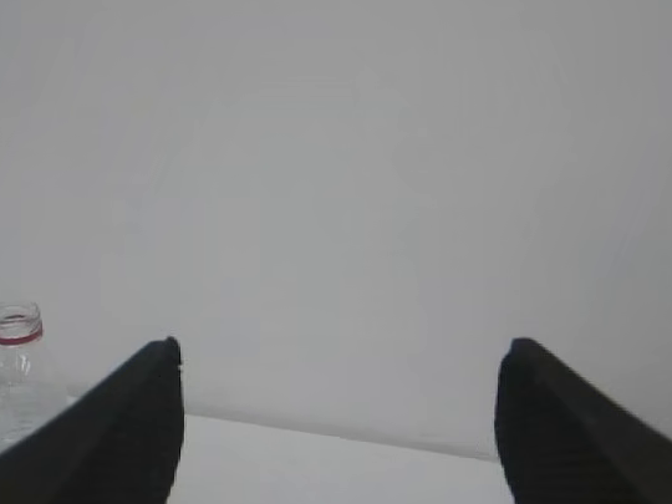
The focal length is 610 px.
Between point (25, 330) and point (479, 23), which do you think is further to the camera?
point (479, 23)

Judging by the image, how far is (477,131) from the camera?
542 mm

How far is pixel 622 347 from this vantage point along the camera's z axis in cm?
61.1

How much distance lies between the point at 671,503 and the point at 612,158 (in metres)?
0.529

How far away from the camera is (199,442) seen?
628 millimetres

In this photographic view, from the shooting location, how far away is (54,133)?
1.894 ft

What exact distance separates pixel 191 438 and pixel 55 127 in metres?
0.332

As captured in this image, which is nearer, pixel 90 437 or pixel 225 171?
pixel 90 437

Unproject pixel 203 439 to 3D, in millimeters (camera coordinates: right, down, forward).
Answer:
(-135, 191, 633)

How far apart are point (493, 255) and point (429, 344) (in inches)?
4.53

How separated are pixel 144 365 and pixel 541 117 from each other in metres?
0.499

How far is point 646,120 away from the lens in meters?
0.527

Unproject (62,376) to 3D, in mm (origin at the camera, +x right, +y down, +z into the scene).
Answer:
(-300, 137, 684)

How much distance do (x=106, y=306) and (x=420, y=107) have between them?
0.381 meters

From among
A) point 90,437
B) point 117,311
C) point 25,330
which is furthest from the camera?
point 117,311

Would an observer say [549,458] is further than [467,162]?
No

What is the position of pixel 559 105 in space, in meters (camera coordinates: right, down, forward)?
(0.194, -0.128, 0.528)

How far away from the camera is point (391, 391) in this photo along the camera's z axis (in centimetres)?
65.7

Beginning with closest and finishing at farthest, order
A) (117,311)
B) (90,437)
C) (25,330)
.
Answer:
1. (90,437)
2. (25,330)
3. (117,311)

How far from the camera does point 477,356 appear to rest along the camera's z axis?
63.2cm

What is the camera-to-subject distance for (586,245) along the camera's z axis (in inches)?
22.65

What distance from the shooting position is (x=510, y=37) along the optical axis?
1.674ft

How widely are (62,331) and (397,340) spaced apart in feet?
1.171
